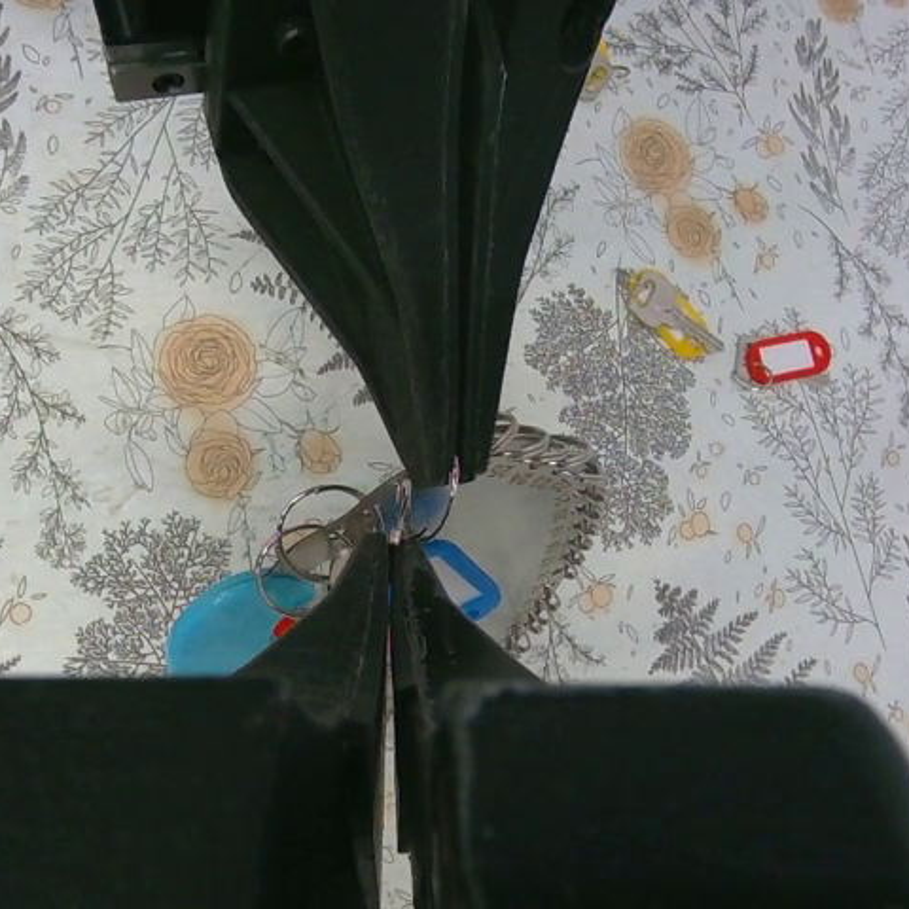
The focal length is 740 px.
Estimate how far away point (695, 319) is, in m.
0.35
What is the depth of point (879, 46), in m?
0.40
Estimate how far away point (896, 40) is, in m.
0.41
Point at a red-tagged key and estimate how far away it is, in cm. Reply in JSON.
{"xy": [786, 358], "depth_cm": 35.5}
